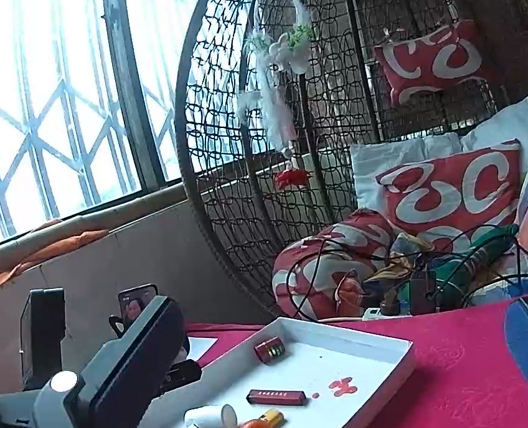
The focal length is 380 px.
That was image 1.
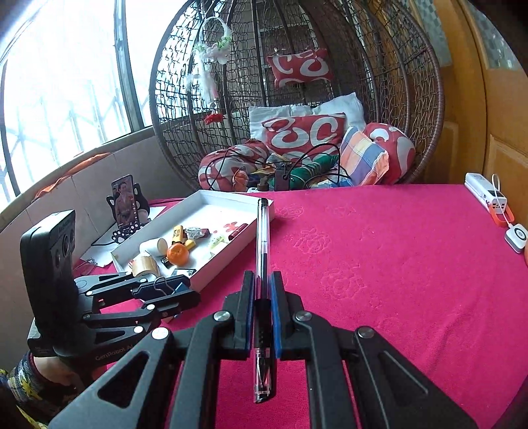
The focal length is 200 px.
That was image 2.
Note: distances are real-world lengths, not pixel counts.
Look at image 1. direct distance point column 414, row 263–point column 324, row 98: 21.8 inches
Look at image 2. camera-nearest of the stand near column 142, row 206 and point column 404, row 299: point column 404, row 299
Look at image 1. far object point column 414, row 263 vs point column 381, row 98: point column 381, row 98
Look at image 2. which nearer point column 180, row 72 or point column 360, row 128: point column 180, row 72
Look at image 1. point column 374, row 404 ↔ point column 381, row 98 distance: 37.0 inches
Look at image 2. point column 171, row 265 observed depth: 13.9 inches
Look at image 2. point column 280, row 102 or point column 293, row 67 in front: point column 293, row 67
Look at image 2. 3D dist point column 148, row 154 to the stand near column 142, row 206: 14.1 inches
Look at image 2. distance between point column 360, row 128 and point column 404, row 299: 30.9 inches
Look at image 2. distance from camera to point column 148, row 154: 29.0 inches
